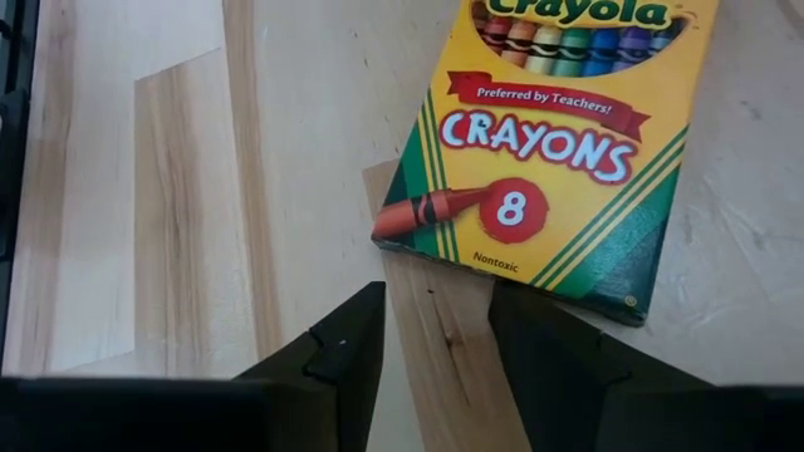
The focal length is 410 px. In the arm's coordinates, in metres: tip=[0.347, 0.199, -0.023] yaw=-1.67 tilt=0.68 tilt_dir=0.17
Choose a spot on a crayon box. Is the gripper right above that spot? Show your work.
Crayon box: pixel (529, 200)
Where the gripper would land: (442, 296)
Gap right in the picture ≈ 0.022 m
Gap up in the picture ≈ 0.019 m
Picture right, in the arm's axes = (cos(yaw), sin(yaw)) = (cos(-1.67), sin(-1.67)) = (-0.099, -0.995)
Picture up, in the arm's axes = (-sin(yaw), cos(yaw)) = (0.995, -0.099)
Move = gap right · picture right + gap up · picture up = 0.022 · (-0.099, -0.995) + 0.019 · (0.995, -0.099) = (0.017, -0.024) m
Target = tip + move = (0.347, 0.199) + (0.017, -0.024) = (0.364, 0.175) m
Length of the move = √(0.017² + (-0.024)²) = 0.029 m
Lined up (within 0.02 m)? 0.029 ≥ 0.02, so no
